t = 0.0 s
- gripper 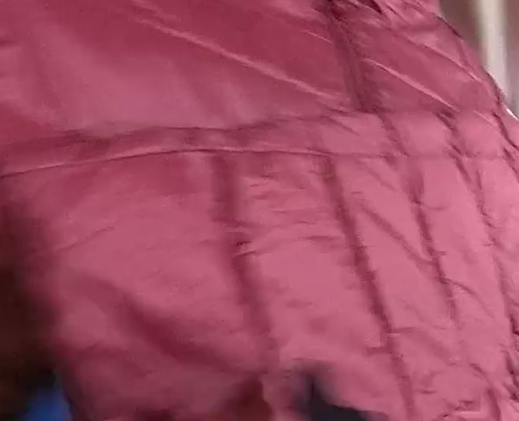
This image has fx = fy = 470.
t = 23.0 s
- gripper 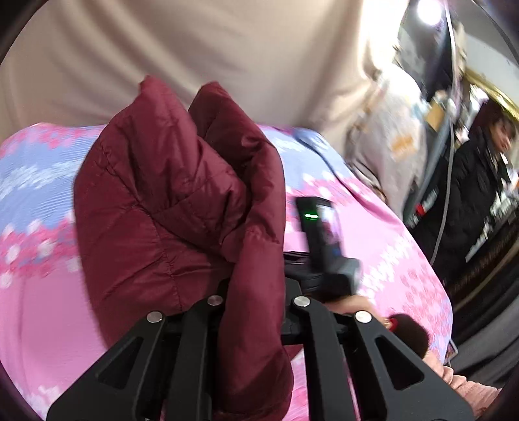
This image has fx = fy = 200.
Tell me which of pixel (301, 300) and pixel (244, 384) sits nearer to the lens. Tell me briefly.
I'd say pixel (244, 384).
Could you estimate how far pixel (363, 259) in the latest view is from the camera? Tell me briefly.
Its depth is about 40.4 cm.
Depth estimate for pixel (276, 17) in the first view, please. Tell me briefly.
Its depth is about 24.6 cm.
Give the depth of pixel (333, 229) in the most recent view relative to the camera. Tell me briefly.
Pixel (333, 229) in the most recent view sits about 17.4 cm away.
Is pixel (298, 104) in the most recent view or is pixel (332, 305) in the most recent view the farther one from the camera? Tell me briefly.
Pixel (298, 104) in the most recent view sits farther back.
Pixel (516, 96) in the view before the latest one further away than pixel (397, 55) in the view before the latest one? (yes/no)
Yes
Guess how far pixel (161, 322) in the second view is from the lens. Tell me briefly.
6.2 cm from the camera.
